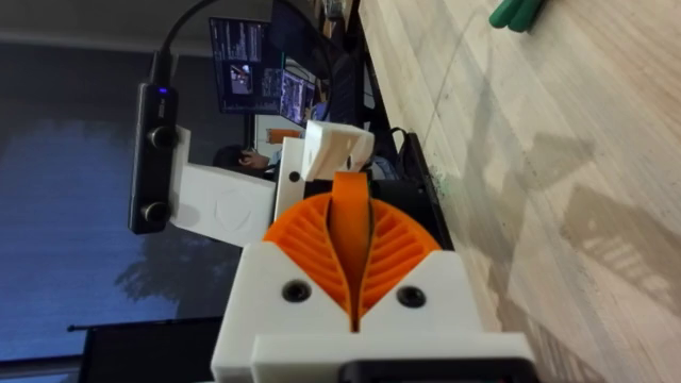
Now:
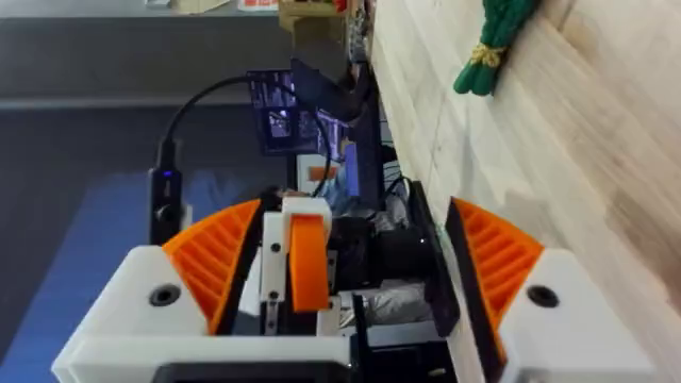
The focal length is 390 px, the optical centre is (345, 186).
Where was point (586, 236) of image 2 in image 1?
[642, 168]
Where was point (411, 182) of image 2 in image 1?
[406, 133]
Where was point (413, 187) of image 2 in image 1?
[408, 138]
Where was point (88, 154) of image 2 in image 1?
[17, 96]
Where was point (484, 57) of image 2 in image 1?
out of view
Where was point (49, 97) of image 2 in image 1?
out of view
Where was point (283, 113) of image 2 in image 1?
[246, 68]
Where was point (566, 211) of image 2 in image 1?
[617, 145]
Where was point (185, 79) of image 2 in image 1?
[135, 21]
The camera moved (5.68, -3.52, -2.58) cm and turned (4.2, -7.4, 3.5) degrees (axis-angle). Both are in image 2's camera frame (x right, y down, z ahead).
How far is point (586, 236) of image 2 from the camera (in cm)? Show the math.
Match in image 1: (642, 168)
Lens distortion: small
Without the rotation = (642, 168) rotated by (-4.2, 7.4, -3.5) degrees = (729, 174)
Shift in x = 729 - 586 = 143 px
Pixels from centre = 729 - 345 = 384 px
Depth = (focal length · move right - pixels from centre · move ahead) / shift = (390 · 5.68 - 384 · (-2.58)) / 143 = (2215.2 - (-990.72)) / 143 = 3205.92 / 143 = 22.4 cm
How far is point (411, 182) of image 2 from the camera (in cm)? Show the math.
Match in image 1: (406, 133)
Lens distortion: small
Without the rotation = (406, 133) rotated by (-4.2, 7.4, -3.5) degrees = (456, 156)
Shift in x = 456 - 411 = 45 px
Pixels from centre = 456 - 345 = 111 px
Depth = (focal length · move right - pixels from centre · move ahead) / shift = (390 · 5.68 - 111 · (-2.58)) / 45 = (2215.2 - (-286.38)) / 45 = 2501.58 / 45 = 55.6 cm
